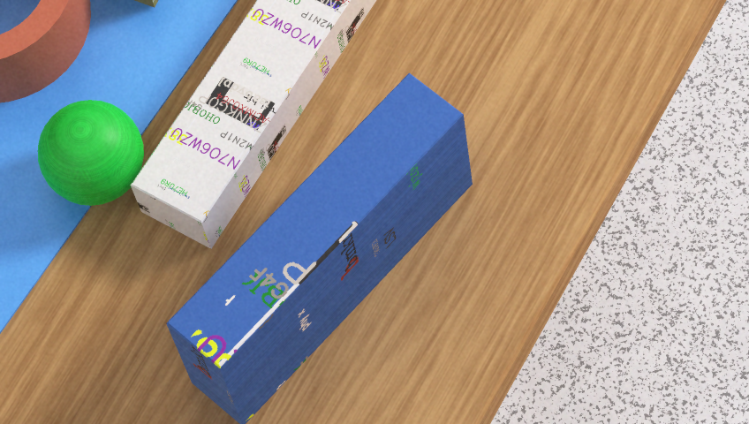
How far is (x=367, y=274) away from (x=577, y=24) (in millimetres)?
194

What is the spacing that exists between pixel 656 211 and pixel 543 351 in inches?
5.77

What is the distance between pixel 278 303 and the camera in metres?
1.302

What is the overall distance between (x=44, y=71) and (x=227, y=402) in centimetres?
22.8

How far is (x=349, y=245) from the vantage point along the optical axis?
132.5 cm

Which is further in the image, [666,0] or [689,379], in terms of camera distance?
[689,379]

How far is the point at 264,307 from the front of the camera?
1302 mm

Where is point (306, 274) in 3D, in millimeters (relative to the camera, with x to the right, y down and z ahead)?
(-34, 31, 1307)

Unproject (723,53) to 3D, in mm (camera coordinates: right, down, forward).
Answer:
(281, -128, 2112)

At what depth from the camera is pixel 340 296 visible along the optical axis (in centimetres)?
136.1

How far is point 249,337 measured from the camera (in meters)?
1.297

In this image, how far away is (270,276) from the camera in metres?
1.308

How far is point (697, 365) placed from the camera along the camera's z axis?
200.5 cm

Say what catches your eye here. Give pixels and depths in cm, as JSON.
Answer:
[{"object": "box", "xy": [323, 249], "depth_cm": 131.2}]

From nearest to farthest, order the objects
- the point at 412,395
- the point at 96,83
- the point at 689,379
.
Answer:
the point at 412,395 → the point at 96,83 → the point at 689,379

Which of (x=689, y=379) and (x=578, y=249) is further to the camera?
(x=689, y=379)

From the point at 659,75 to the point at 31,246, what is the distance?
1.161 ft

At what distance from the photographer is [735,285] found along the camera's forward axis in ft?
6.657
